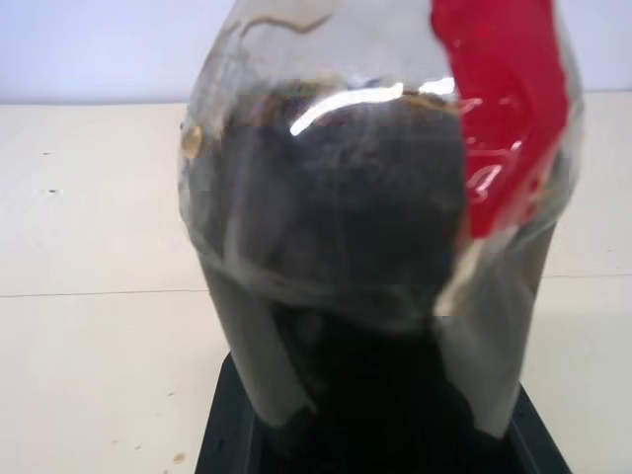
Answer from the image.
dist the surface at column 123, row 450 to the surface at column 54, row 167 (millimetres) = 284
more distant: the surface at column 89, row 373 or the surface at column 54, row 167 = surface at column 54, row 167
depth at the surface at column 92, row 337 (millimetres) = 163
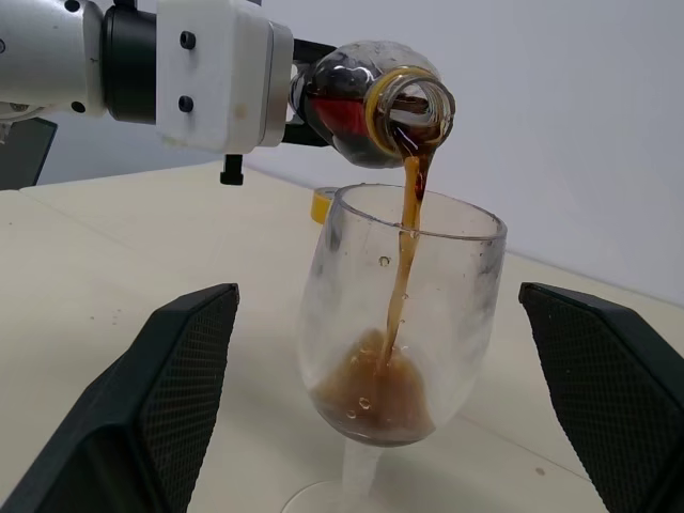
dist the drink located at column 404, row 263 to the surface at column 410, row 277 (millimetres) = 6
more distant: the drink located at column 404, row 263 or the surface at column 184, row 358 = drink located at column 404, row 263
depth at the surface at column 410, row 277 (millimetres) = 144
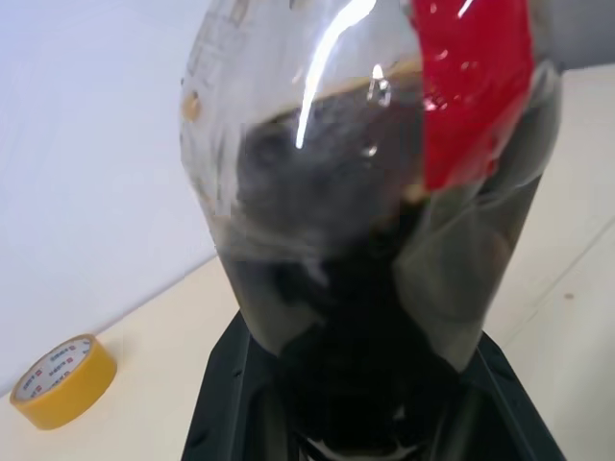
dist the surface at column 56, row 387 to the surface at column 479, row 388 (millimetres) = 405
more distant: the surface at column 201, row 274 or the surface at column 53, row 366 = surface at column 201, row 274
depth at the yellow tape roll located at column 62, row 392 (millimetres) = 349
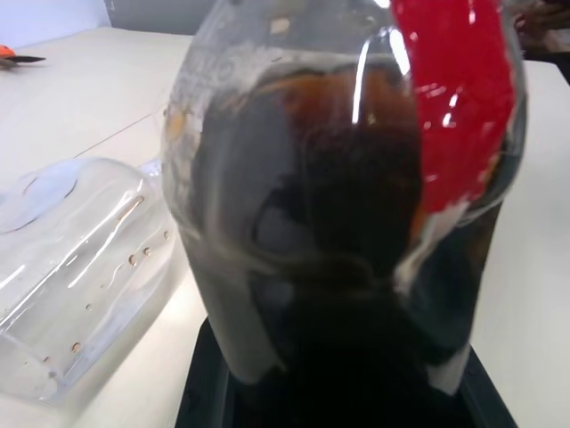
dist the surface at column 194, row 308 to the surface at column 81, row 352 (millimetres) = 50
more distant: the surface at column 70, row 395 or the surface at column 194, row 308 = surface at column 194, row 308
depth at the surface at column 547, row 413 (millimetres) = 130
